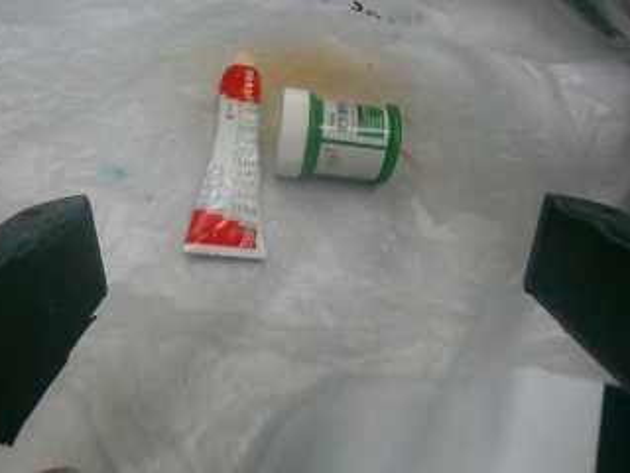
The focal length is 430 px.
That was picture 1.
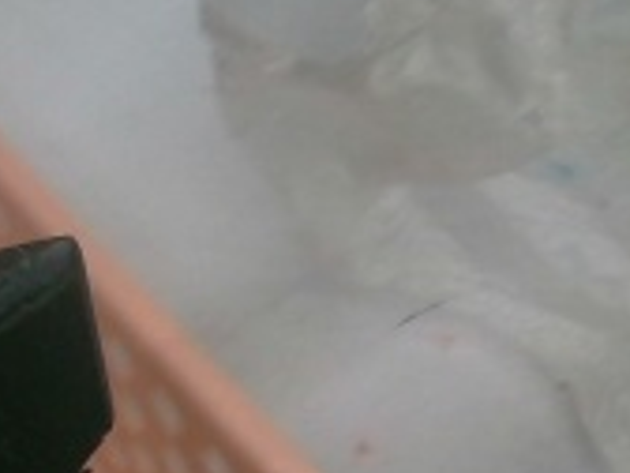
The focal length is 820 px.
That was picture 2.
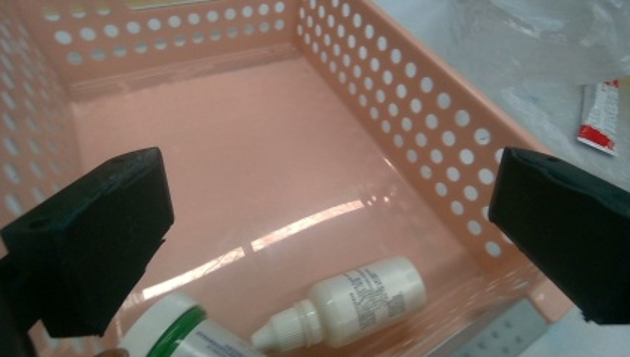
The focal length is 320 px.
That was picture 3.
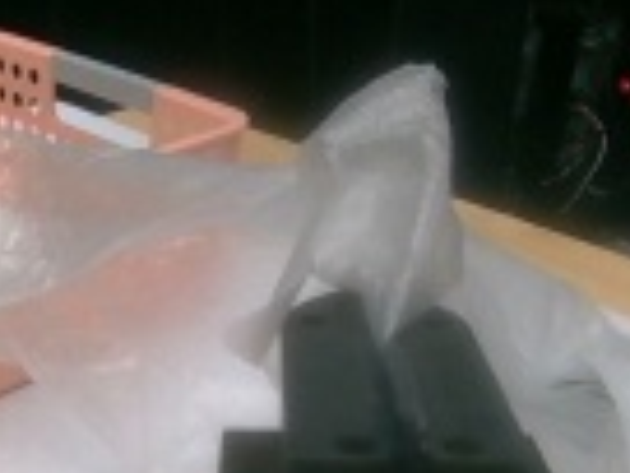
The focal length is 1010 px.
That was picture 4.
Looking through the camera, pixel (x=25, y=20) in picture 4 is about 139.1 centimetres away.
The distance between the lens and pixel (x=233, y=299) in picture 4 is 16.4 centimetres.
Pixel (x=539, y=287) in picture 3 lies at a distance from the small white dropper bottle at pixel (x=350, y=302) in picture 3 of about 7.3 centimetres.
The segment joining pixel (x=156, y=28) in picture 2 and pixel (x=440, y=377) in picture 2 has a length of 20.3 centimetres.
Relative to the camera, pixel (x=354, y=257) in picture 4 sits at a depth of 12.9 centimetres.
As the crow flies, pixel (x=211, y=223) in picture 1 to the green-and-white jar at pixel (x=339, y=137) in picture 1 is 6.8 centimetres.
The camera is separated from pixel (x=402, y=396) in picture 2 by 22.3 centimetres.
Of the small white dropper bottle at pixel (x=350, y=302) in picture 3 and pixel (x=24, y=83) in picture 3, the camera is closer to the small white dropper bottle at pixel (x=350, y=302) in picture 3.
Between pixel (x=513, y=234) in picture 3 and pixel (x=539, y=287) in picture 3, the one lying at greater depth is pixel (x=539, y=287) in picture 3.
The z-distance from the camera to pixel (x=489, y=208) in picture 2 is 27.3 centimetres.
